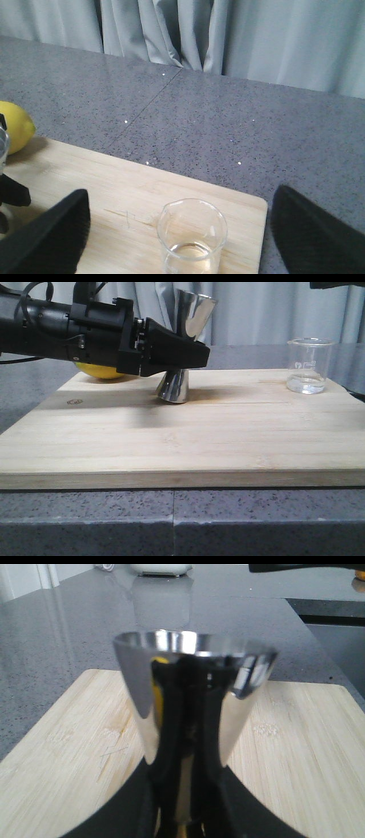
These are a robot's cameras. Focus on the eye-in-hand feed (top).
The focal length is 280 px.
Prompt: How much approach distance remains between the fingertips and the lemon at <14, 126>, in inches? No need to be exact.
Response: About 8 inches

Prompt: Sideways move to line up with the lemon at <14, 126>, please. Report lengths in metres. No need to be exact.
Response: Left: 0.19 metres

